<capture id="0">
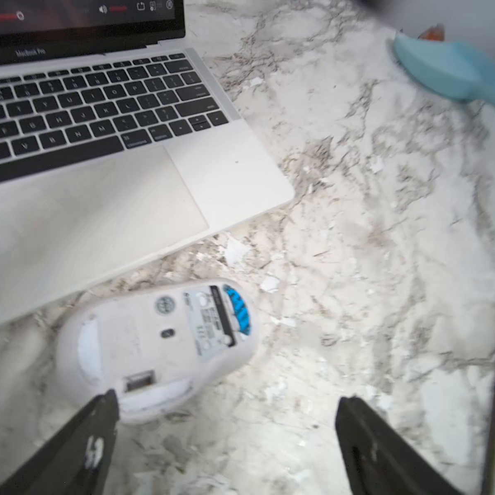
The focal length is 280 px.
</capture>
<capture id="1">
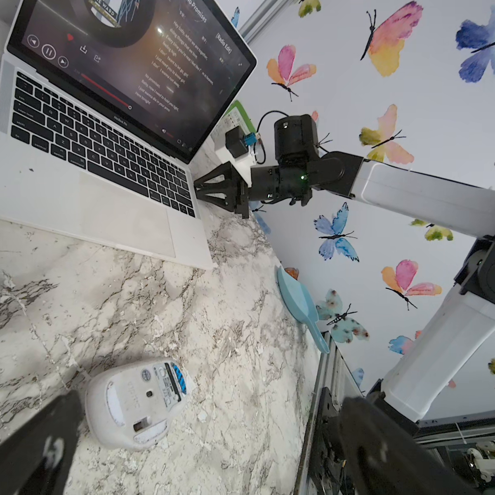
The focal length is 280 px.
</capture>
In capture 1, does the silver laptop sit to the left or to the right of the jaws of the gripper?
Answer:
left
